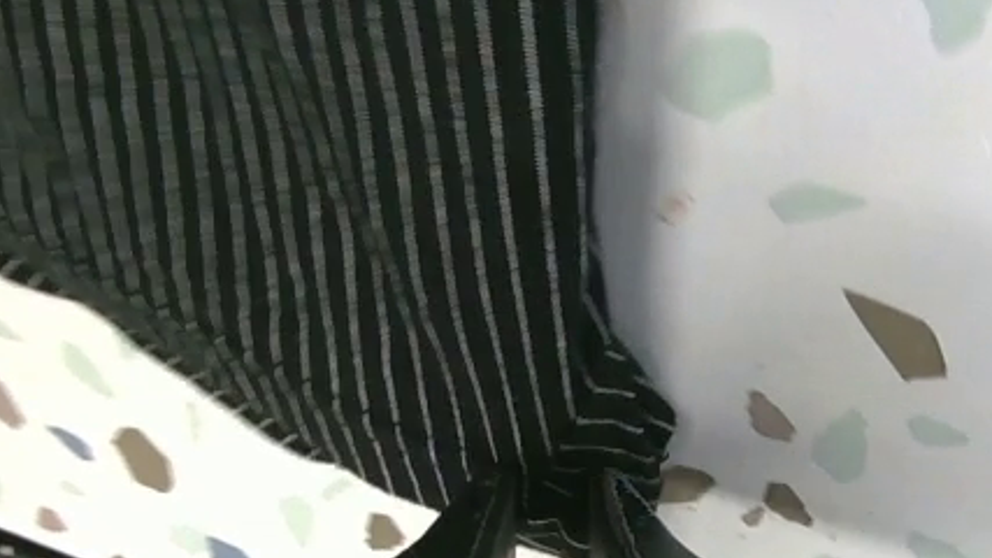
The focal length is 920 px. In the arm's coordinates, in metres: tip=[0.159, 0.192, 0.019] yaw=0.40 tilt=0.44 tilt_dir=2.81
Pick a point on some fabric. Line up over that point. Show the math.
Fabric: at (238, 73)
Where the gripper would land: (558, 469)
Offset right in the picture ≈ -0.052 m
Offset up in the picture ≈ 0.060 m
Picture right, in the arm's axes = (cos(yaw), sin(yaw)) = (cos(0.40), sin(0.40)) = (0.921, 0.389)
Picture up, in the arm's axes = (-sin(yaw), cos(yaw)) = (-0.389, 0.921)
Move = offset right × picture right + offset up × picture up = -0.052 × (0.921, 0.389) + 0.060 × (-0.389, 0.921) = (-0.071, 0.035) m
Target = tip + move = (0.159, 0.192) + (-0.071, 0.035) = (0.088, 0.227) m
Distance to move = √((-0.071)² + 0.035²) = 0.079 m
Lined up to begin with (within 0.02 m)? 0.079 ≥ 0.02, so no
